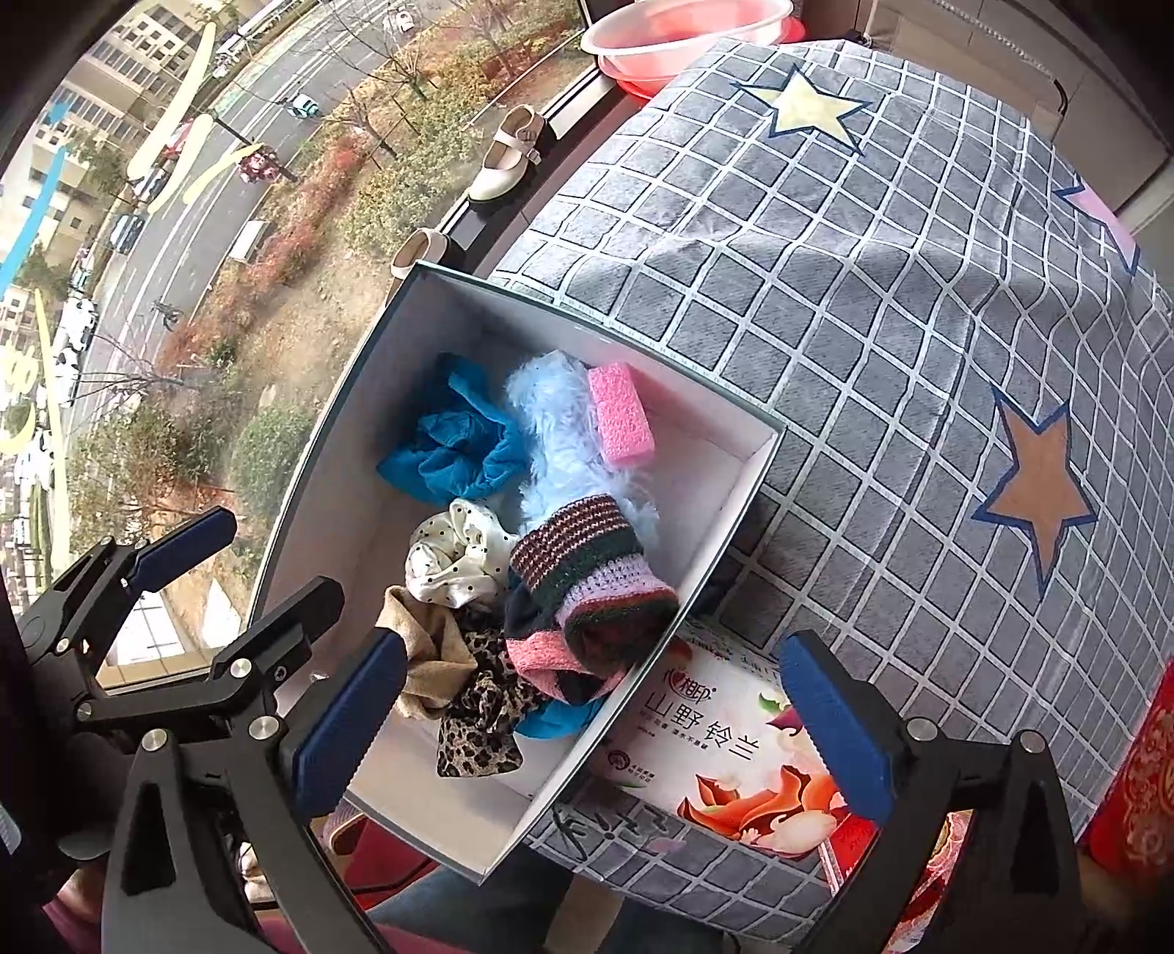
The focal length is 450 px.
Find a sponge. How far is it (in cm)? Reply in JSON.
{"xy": [621, 425], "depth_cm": 20.6}
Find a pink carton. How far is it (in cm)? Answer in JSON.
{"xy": [711, 743], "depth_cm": 19.3}
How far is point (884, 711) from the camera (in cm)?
6.9
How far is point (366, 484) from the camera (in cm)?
26.6
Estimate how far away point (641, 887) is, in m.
0.247
